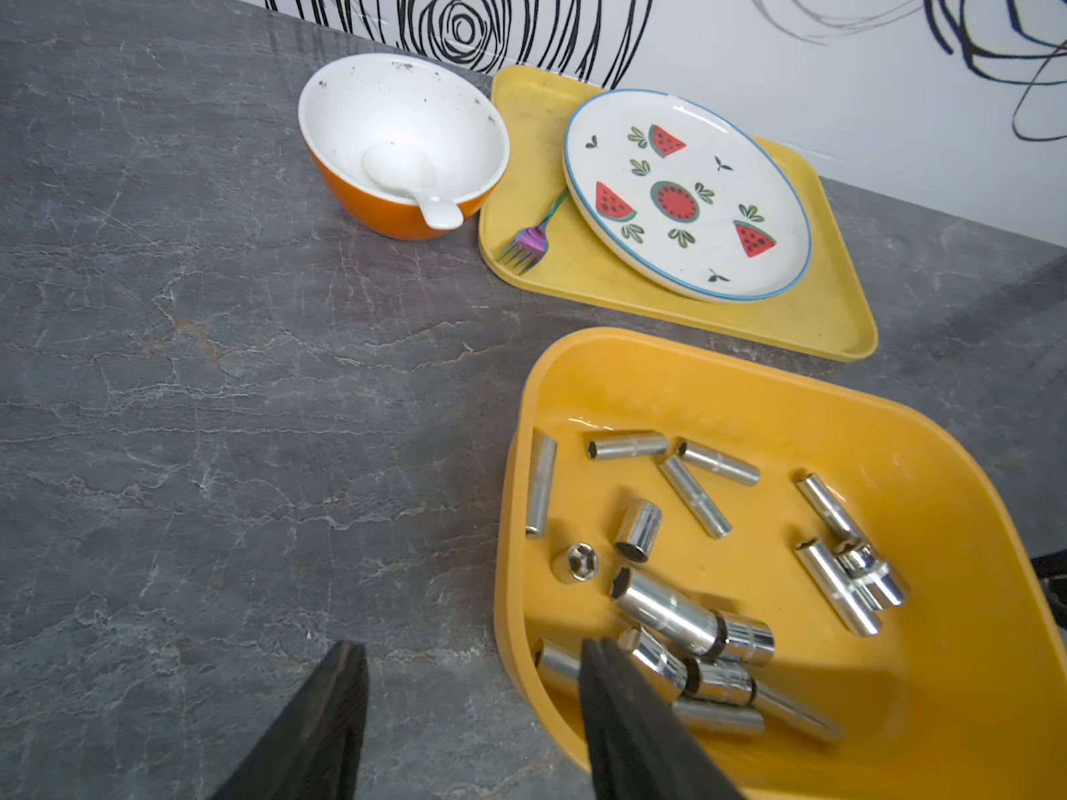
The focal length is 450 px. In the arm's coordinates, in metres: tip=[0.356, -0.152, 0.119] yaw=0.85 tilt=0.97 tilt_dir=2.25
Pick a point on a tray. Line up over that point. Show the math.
Tray: at (817, 320)
Going straight down, the gripper lands at: (410, 656)
Error right in the picture ~ 0.295 m
Error up in the picture ~ 0.210 m
Picture right, in the arm's axes = (cos(yaw), sin(yaw)) = (cos(0.85), sin(0.85)) = (0.660, 0.751)
Picture up, in the arm's axes = (-sin(yaw), cos(yaw)) = (-0.751, 0.660)
Move = error right * picture right + error up * picture up = 0.295 * (0.660, 0.751) + 0.210 * (-0.751, 0.660) = (0.037, 0.360) m
New position = tip + move = (0.356, -0.152) + (0.037, 0.360) = (0.393, 0.208) m
Distance to move = sqrt(0.037**2 + 0.360**2) = 0.362 m
Lined up before the move (within 0.02 m)? 0.362 >= 0.02, so no
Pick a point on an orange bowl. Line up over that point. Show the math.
Orange bowl: at (372, 101)
Going straight down, the gripper lands at: (410, 656)
Error right in the picture ~ -0.047 m
Error up in the picture ~ 0.288 m
Picture right, in the arm's axes = (cos(yaw), sin(yaw)) = (cos(0.85), sin(0.85)) = (0.660, 0.751)
Picture up, in the arm's axes = (-sin(yaw), cos(yaw)) = (-0.751, 0.660)
Move = error right * picture right + error up * picture up = -0.047 * (0.660, 0.751) + 0.288 * (-0.751, 0.660) = (-0.247, 0.155) m
New position = tip + move = (0.356, -0.152) + (-0.247, 0.155) = (0.109, 0.003) m
Distance to move = sqrt((-0.247)**2 + 0.155**2) = 0.292 m
Lined up before the move (within 0.02 m)? 0.292 >= 0.02, so no
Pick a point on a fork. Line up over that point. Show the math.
Fork: at (527, 247)
Going straight down, the gripper lands at: (410, 656)
Error right in the picture ~ 0.064 m
Error up in the picture ~ 0.228 m
Picture right, in the arm's axes = (cos(yaw), sin(yaw)) = (cos(0.85), sin(0.85)) = (0.660, 0.751)
Picture up, in the arm's axes = (-sin(yaw), cos(yaw)) = (-0.751, 0.660)
Move = error right * picture right + error up * picture up = 0.064 * (0.660, 0.751) + 0.228 * (-0.751, 0.660) = (-0.129, 0.199) m
New position = tip + move = (0.356, -0.152) + (-0.129, 0.199) = (0.227, 0.047) m
Distance to move = sqrt((-0.129)**2 + 0.199**2) = 0.237 m
Lined up before the move (within 0.02 m)? 0.237 >= 0.02, so no
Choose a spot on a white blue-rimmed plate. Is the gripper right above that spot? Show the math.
White blue-rimmed plate: at (687, 201)
Going straight down, the gripper lands at: (410, 656)
Error right in the picture ~ 0.199 m
Error up in the picture ~ 0.297 m
Picture right, in the arm's axes = (cos(yaw), sin(yaw)) = (cos(0.85), sin(0.85)) = (0.660, 0.751)
Picture up, in the arm's axes = (-sin(yaw), cos(yaw)) = (-0.751, 0.660)
Move = error right * picture right + error up * picture up = 0.199 * (0.660, 0.751) + 0.297 * (-0.751, 0.660) = (-0.092, 0.345) m
New position = tip + move = (0.356, -0.152) + (-0.092, 0.345) = (0.264, 0.193) m
Distance to move = sqrt((-0.092)**2 + 0.345**2) = 0.357 m
Lined up (within 0.02 m)? 0.357 >= 0.02, so no
